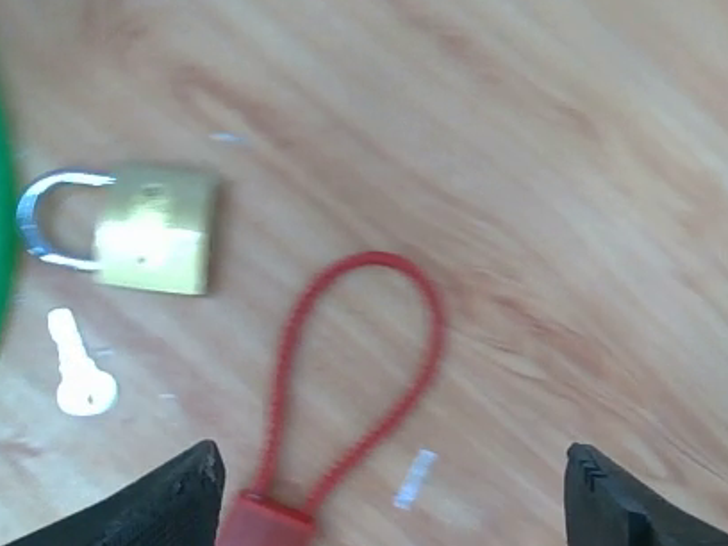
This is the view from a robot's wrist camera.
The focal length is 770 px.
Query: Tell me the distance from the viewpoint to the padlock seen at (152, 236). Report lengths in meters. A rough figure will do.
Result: 0.29 meters
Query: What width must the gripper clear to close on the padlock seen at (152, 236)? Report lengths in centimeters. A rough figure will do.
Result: 5 centimeters
